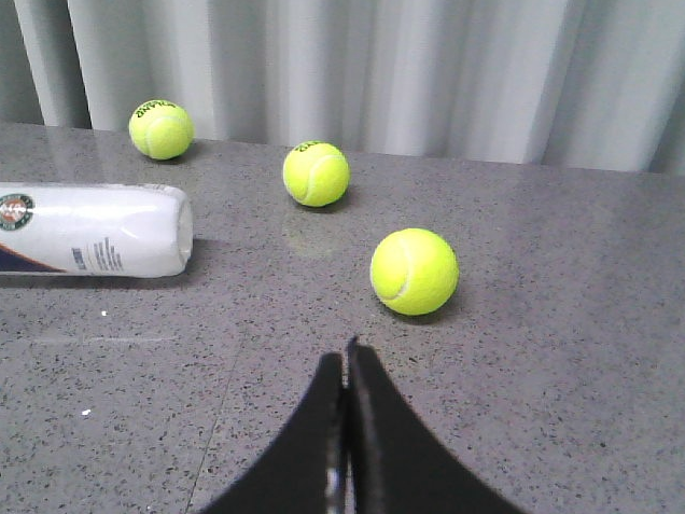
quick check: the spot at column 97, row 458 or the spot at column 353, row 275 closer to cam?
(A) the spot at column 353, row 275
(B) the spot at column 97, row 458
(B)
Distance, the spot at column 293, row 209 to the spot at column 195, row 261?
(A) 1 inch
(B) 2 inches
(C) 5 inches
(C)
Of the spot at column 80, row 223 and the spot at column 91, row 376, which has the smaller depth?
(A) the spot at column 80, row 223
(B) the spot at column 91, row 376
(B)
